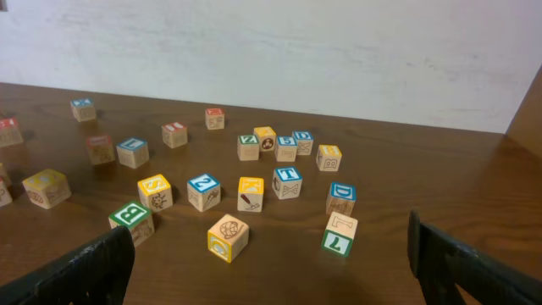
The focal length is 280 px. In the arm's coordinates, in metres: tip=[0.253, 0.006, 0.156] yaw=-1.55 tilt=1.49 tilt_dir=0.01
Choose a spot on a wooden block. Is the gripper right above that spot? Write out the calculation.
Wooden block: at (46, 185)
Spot straight below the gripper: below the picture
Gap right in the picture ≈ -0.236 m
Gap up in the picture ≈ 0.175 m
Picture right, in the arm's axes = (cos(yaw), sin(yaw)) = (cos(-1.55), sin(-1.55)) = (0.021, -1.000)
Picture up, in the arm's axes = (-sin(yaw), cos(yaw)) = (1.000, 0.021)
Move = gap right × picture right + gap up × picture up = -0.236 × (0.021, -1.000) + 0.175 × (1.000, 0.021) = (0.170, 0.240) m
Goal = tip + move = (0.253, 0.006) + (0.170, 0.240) = (0.423, 0.246) m
Length of the move = √(0.170² + 0.240²) = 0.294 m
Lined up (within 0.02 m)? 0.294 ≥ 0.02, so no
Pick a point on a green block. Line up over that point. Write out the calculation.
Green block: at (335, 241)
Spot straight below the gripper: below the picture
Gap right in the picture ≈ 0.082 m
Gap up in the picture ≈ 0.143 m
Picture right, in the arm's axes = (cos(yaw), sin(yaw)) = (cos(-1.55), sin(-1.55)) = (0.021, -1.000)
Picture up, in the arm's axes = (-sin(yaw), cos(yaw)) = (1.000, 0.021)
Move = gap right × picture right + gap up × picture up = 0.082 × (0.021, -1.000) + 0.143 × (1.000, 0.021) = (0.145, -0.079) m
Goal = tip + move = (0.253, 0.006) + (0.145, -0.079) = (0.398, -0.073) m
Length of the move = √(0.145² + (-0.079)²) = 0.165 m
Already lined up (within 0.02 m)? 0.165 ≥ 0.02, so no
